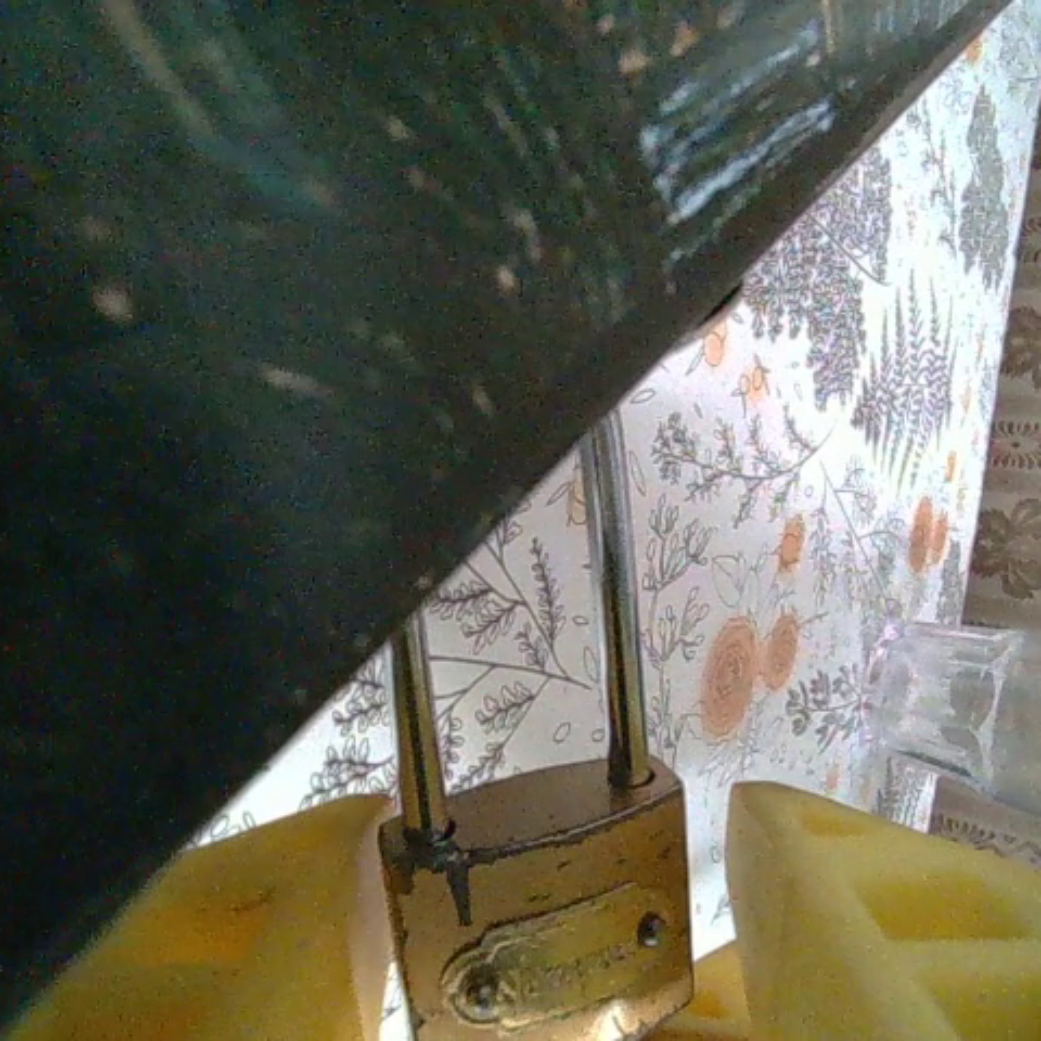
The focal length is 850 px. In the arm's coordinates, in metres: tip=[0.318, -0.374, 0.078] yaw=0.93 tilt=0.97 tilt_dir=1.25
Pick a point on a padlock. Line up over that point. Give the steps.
Padlock: at (547, 924)
Spot straight below the gripper: (563, 831)
Gap right in the picture: about -0.011 m
Gap up in the picture: about -0.003 m
Picture right, in the arm's axes = (cos(yaw), sin(yaw)) = (cos(0.93), sin(0.93)) = (0.598, 0.802)
Picture up, in the arm's axes = (-sin(yaw), cos(yaw)) = (-0.802, 0.598)
Move = gap right * picture right + gap up * picture up = -0.011 * (0.598, 0.802) + (-0.003) * (-0.802, 0.598) = (-0.004, -0.011) m
Goal = tip + move = (0.318, -0.374) + (-0.004, -0.011) = (0.314, -0.385) m
Distance to move = sqrt((-0.004)^2 + (-0.011)^2) = 0.012 m
Lined up to begin with (within 0.02 m)? 0.012 < 0.02, so yes
